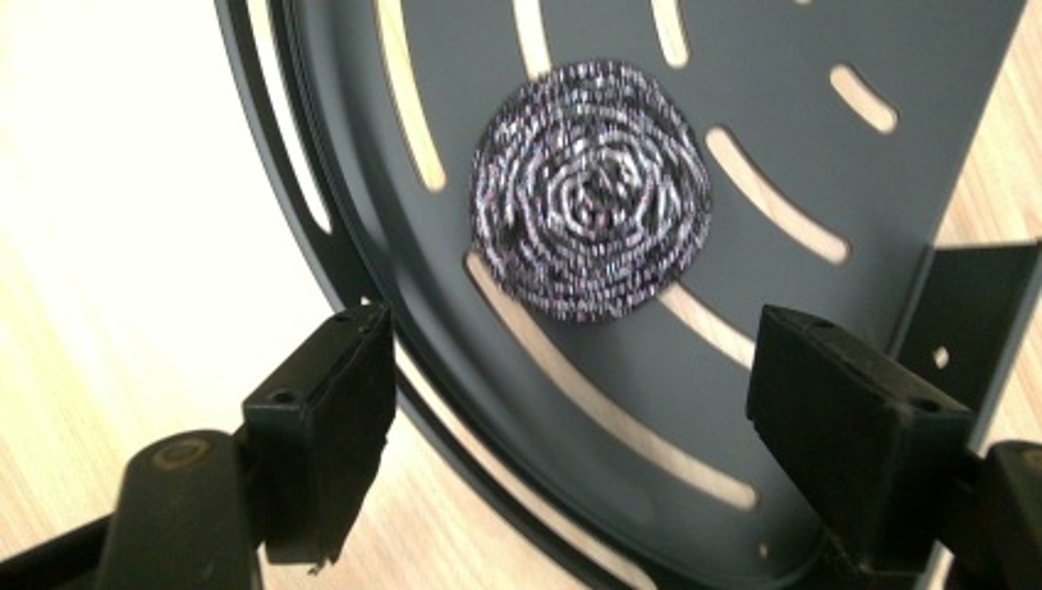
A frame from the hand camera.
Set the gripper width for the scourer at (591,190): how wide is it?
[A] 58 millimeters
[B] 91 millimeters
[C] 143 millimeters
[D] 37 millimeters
[A] 58 millimeters
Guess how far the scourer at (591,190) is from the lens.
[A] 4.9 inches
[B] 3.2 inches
[A] 4.9 inches
